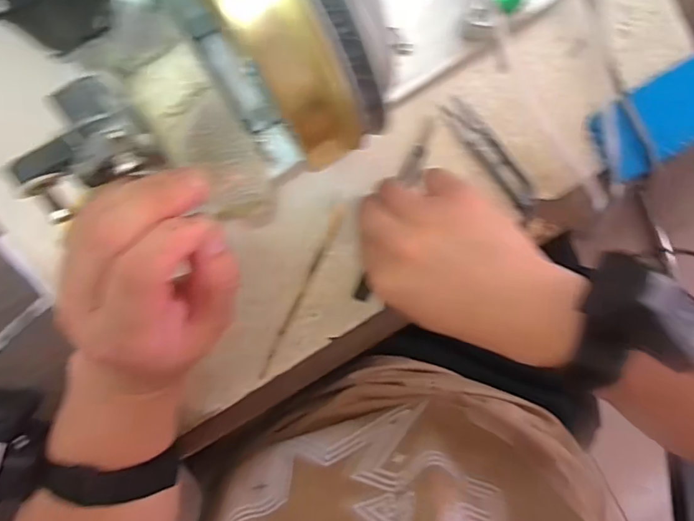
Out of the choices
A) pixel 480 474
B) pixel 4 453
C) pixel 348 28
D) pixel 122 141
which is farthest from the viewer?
pixel 480 474

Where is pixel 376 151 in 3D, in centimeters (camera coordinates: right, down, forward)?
(2.3, -8.4, 37.5)

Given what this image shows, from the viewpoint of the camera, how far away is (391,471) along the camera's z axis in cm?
35.7

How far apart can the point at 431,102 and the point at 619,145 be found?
15.5 centimetres

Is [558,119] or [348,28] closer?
[348,28]

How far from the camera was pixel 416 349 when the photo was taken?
487 mm

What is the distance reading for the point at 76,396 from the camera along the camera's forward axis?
1.015 ft

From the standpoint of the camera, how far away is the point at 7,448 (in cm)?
30.0

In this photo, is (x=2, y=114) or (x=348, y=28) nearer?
(x=348, y=28)

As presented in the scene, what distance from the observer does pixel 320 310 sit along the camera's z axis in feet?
1.257

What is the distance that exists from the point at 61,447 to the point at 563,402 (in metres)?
0.452

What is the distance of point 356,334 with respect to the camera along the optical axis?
0.381m

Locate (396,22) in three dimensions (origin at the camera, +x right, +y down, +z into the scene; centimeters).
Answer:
(3.7, -17.5, 35.6)

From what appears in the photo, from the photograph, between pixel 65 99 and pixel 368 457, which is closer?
pixel 65 99

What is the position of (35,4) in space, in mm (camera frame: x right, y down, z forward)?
(-158, -130, 256)

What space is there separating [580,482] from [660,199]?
42.26 inches

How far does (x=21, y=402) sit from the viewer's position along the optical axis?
304 mm

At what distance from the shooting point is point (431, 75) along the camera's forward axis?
35.2 cm

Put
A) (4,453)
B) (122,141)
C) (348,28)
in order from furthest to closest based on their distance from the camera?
(4,453), (122,141), (348,28)

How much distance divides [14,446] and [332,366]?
0.208 meters

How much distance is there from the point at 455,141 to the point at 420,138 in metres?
0.028

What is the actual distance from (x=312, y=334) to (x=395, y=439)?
0.104 metres

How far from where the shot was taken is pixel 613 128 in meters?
0.374
